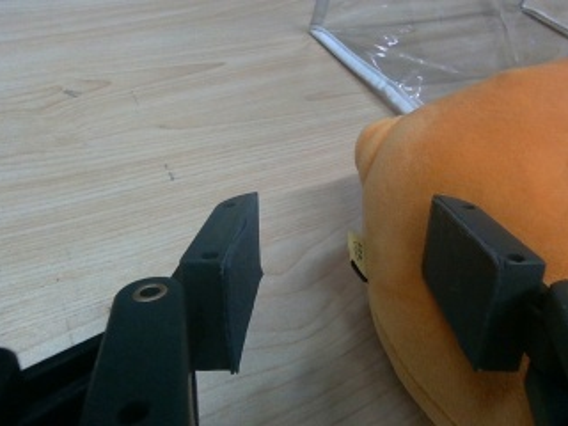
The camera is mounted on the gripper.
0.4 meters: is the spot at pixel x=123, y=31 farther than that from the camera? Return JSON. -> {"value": false}
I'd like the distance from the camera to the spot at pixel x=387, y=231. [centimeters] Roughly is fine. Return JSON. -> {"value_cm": 11}
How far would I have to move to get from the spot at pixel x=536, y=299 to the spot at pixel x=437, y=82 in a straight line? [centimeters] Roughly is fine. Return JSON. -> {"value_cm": 24}
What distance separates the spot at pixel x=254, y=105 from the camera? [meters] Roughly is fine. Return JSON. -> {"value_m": 0.23}
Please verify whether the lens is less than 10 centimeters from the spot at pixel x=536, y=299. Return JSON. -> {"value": true}
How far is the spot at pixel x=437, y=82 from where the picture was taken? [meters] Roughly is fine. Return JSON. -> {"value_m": 0.27}
